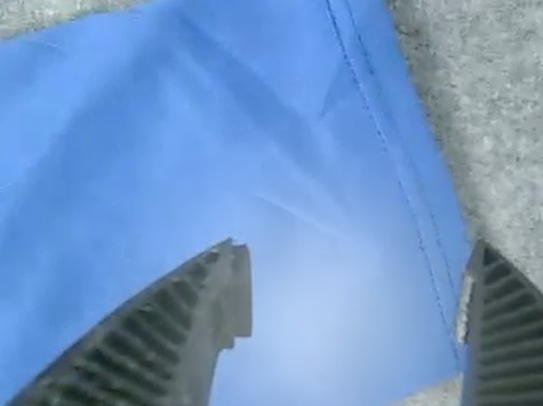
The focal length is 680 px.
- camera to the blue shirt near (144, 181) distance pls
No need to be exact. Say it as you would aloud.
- Nine inches.
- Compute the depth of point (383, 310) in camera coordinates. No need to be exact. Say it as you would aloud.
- Nine inches.
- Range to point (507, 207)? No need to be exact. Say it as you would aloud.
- Ten inches.
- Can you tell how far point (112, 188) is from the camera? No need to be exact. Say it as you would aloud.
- Nine inches.
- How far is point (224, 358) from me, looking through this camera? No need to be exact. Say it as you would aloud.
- Nine inches.
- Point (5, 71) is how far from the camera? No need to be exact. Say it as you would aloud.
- Eight inches.
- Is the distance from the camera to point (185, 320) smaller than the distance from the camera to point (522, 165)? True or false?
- True.
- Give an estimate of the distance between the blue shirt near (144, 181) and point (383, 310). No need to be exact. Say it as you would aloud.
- Three inches.
